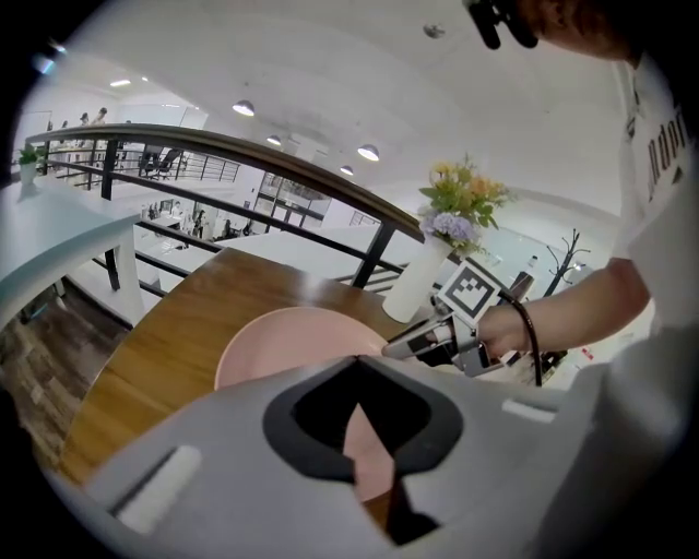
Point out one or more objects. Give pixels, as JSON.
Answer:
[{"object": "dark railing", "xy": [217, 147]}]

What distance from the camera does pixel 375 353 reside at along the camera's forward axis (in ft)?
0.847

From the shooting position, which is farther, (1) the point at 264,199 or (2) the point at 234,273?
(1) the point at 264,199

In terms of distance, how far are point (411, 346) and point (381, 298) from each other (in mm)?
281

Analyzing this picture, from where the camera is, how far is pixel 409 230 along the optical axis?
2.109 ft

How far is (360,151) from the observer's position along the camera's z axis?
123.62 inches

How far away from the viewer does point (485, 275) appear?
0.613 ft

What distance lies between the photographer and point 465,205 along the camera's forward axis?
294 mm

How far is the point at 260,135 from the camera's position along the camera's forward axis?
433.2 cm

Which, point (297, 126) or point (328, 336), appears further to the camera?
point (297, 126)

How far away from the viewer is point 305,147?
4.808m

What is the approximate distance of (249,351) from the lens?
0.537 feet

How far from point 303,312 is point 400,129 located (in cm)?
468.1

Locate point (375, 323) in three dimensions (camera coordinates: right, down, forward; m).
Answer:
(0.053, 0.113, 0.367)

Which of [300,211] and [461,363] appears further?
[300,211]

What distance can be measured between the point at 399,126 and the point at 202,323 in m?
4.713

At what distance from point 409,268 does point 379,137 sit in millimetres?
4917

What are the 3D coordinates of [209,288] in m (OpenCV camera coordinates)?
(-0.245, 0.024, 0.227)
